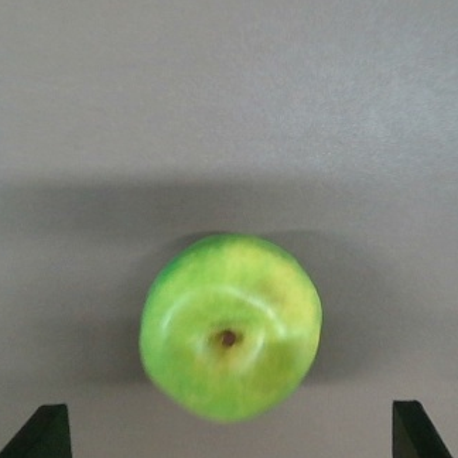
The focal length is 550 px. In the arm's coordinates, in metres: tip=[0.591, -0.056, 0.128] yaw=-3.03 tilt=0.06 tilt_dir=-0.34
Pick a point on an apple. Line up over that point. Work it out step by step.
Apple: pixel (231, 314)
Where the gripper would land: (247, 345)
Offset right in the image ≈ -0.007 m
Offset up in the image ≈ 0.013 m
Image right, in the arm's axes = (cos(yaw), sin(yaw)) = (cos(-3.03), sin(-3.03)) = (-0.994, -0.111)
Image up, in the arm's axes = (-sin(yaw), cos(yaw)) = (0.111, -0.994)
Move = offset right * image right + offset up * image up = -0.007 * (-0.994, -0.111) + 0.013 * (0.111, -0.994) = (0.008, -0.012) m
Target = tip + move = (0.591, -0.056) + (0.008, -0.012) = (0.599, -0.068) m
Length of the move = sqrt(0.008^2 + (-0.012)^2) = 0.014 m
Lined up to begin with (within 0.02 m)? 0.014 < 0.02, so yes
